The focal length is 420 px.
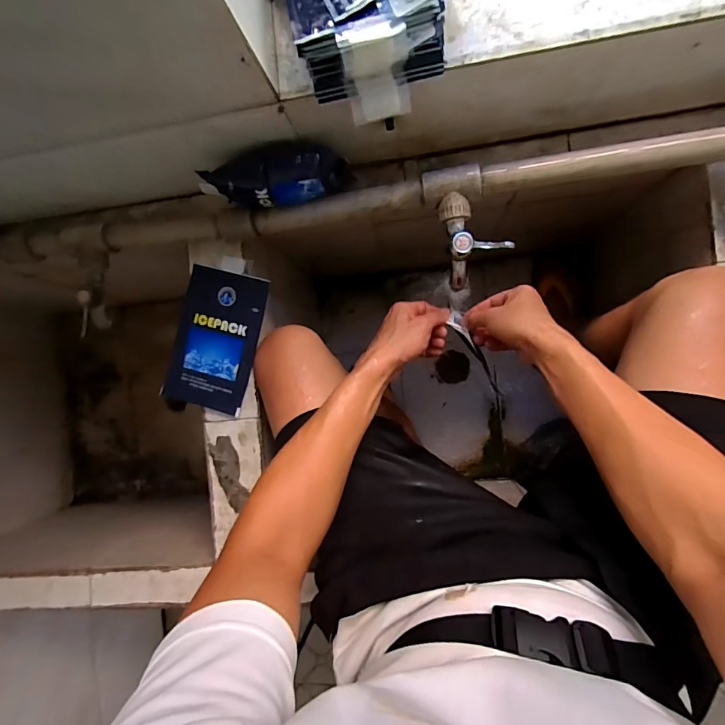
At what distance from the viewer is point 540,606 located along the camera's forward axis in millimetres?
337

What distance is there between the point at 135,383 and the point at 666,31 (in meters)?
1.089

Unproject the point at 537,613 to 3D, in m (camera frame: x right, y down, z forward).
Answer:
(0.136, 0.195, 0.331)

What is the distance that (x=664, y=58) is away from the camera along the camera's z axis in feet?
1.297

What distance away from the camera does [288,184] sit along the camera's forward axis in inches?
18.77

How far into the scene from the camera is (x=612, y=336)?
0.563 m

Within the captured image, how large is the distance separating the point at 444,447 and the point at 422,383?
0.148 m

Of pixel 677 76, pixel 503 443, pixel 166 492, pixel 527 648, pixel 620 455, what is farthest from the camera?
pixel 166 492

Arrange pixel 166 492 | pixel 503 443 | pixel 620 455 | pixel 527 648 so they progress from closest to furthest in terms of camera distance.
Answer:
pixel 527 648, pixel 620 455, pixel 503 443, pixel 166 492

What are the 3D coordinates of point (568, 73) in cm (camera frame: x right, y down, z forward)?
(20.0, -28.0, 41.1)

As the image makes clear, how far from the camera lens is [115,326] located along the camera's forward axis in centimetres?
102.3

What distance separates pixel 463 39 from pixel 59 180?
49.3 centimetres

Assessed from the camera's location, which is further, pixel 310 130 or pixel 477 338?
pixel 477 338

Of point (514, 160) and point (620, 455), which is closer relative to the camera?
point (620, 455)

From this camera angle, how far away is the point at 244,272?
579 millimetres

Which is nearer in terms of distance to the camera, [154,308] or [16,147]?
[16,147]

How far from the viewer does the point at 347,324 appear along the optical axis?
954mm

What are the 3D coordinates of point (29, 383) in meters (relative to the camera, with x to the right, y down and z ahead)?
(-0.764, 0.047, 0.975)

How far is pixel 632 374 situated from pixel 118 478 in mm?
1105

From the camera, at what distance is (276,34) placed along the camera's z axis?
41.6 cm

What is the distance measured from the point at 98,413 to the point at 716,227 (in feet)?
4.022

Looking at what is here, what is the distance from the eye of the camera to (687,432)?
0.329 metres

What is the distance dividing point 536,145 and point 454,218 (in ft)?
0.483
